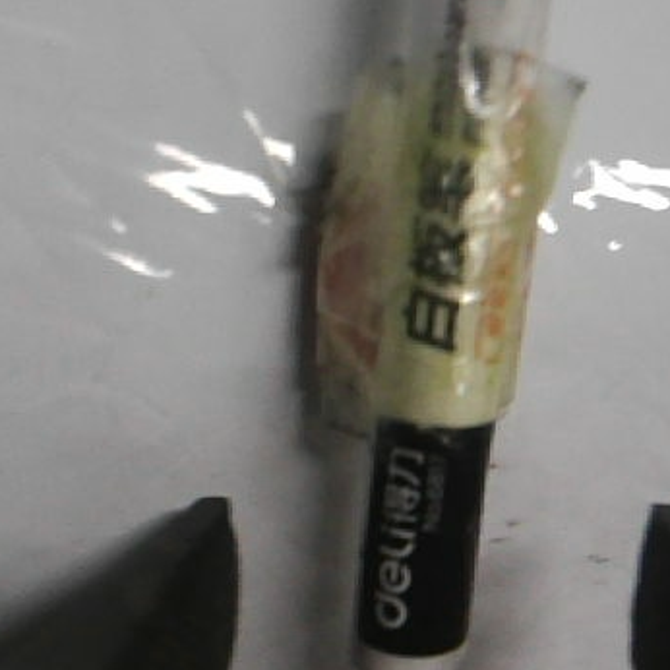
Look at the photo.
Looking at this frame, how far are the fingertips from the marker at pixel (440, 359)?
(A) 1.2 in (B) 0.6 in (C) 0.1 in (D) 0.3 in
A
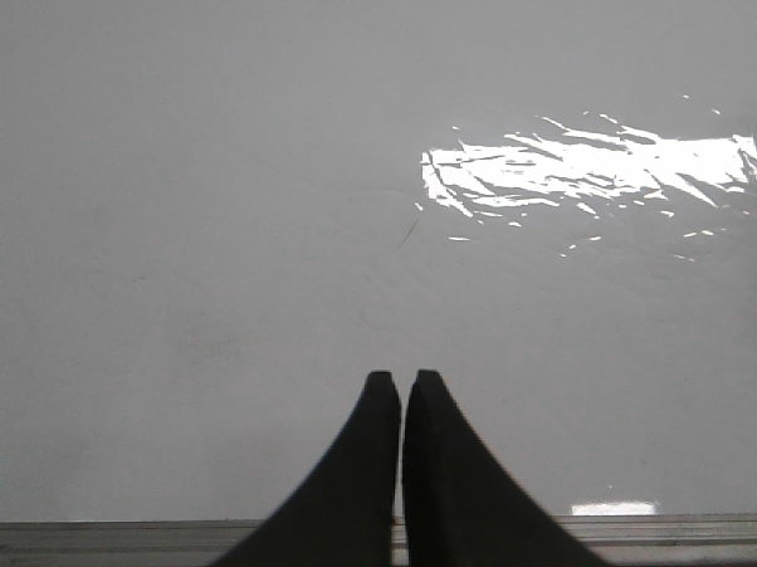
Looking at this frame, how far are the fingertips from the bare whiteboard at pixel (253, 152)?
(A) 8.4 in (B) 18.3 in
A
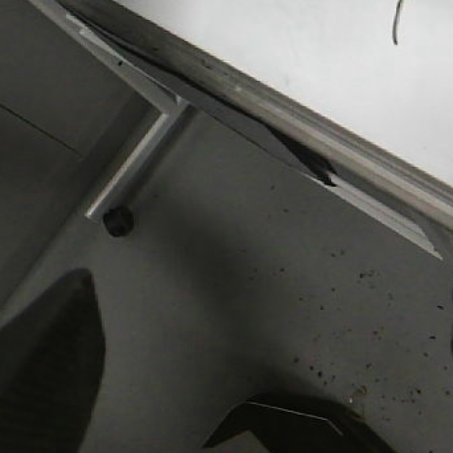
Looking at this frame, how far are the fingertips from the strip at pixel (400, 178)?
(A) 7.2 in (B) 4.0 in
A
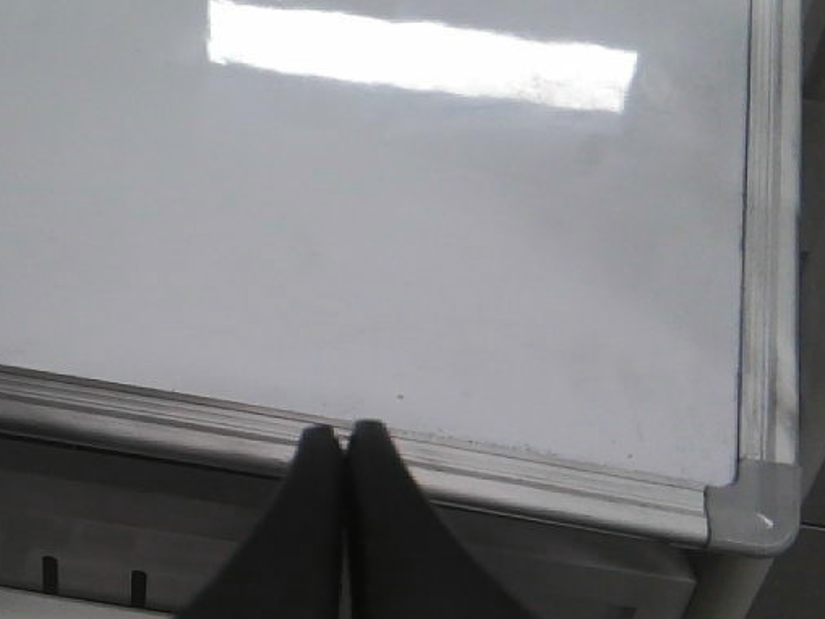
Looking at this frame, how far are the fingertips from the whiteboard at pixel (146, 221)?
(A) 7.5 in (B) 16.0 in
A
